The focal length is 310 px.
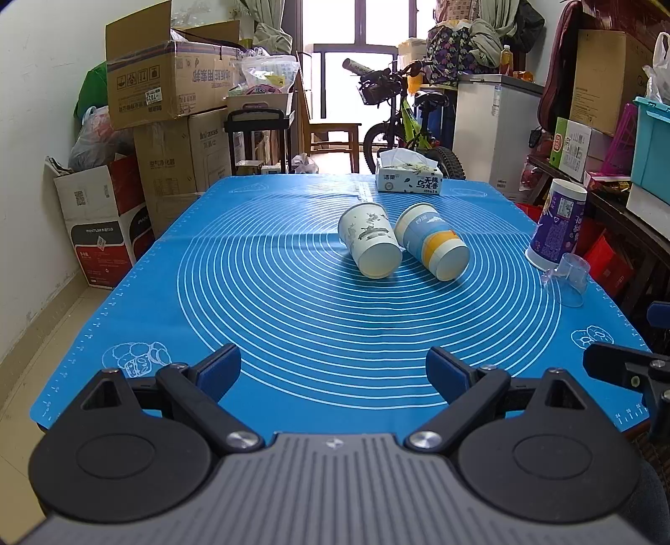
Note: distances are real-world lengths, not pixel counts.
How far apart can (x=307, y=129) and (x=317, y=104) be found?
114.6 centimetres

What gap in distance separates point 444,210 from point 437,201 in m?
0.051

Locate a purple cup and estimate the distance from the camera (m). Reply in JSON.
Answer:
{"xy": [557, 224], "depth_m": 0.343}

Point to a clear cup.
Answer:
(570, 279)

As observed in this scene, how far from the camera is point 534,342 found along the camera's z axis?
0.875ft

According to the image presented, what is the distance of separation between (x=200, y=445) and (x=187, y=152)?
96.7cm

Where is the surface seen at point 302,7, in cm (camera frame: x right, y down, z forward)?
(-25.1, -205.7, 174.8)

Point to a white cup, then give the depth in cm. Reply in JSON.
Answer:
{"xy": [369, 245], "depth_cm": 33.4}

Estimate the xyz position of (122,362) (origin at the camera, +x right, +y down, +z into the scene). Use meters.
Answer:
(-0.204, 0.084, 0.241)

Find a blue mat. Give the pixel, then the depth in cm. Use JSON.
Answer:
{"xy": [260, 302], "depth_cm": 32.4}

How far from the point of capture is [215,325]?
0.292 metres

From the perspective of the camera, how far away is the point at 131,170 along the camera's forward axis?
876mm

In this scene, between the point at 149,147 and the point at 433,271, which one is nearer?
the point at 433,271

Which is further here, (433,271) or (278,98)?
(278,98)

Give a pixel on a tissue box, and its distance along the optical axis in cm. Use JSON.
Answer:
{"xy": [408, 179], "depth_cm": 60.0}

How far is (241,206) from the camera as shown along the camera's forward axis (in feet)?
1.827

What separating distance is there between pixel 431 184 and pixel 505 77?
1.081 metres

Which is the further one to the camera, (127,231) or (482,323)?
(127,231)

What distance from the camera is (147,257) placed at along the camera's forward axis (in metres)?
0.406

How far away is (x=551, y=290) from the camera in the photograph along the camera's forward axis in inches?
13.30

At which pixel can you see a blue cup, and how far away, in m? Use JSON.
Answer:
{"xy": [434, 243], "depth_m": 0.341}

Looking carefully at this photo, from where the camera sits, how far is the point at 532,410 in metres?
0.066

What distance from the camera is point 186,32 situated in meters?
0.836
